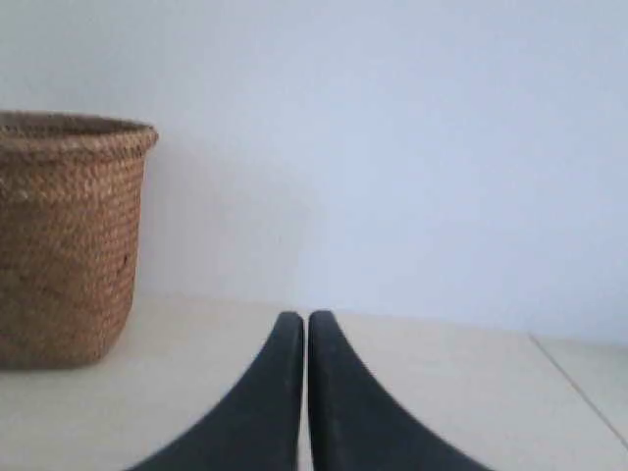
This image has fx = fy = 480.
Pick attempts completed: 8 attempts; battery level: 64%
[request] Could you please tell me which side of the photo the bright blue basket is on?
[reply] The basket is brown, and on the left.
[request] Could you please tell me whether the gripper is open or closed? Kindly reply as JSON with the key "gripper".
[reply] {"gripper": "closed"}
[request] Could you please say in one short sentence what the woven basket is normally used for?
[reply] It is normally used for storing or carrying things.
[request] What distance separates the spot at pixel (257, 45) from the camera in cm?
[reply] 60.2 cm
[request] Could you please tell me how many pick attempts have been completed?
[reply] 8 attempts
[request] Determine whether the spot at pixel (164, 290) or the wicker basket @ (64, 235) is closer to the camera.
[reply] the wicker basket @ (64, 235)
